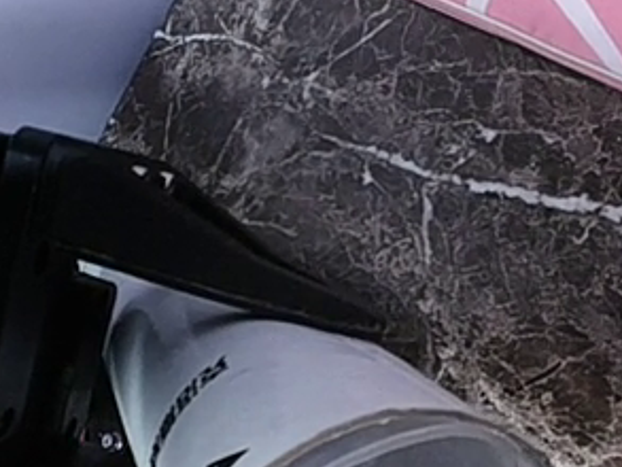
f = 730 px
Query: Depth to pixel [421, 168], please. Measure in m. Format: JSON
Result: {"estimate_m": 0.347}
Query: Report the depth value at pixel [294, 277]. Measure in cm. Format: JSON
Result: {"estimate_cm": 15.4}
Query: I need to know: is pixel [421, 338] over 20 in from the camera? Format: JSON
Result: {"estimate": false}
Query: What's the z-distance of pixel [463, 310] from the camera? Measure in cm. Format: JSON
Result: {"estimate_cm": 30.7}
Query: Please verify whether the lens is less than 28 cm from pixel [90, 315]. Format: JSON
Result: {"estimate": true}
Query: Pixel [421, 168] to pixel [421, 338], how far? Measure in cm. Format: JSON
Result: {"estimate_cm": 8.2}
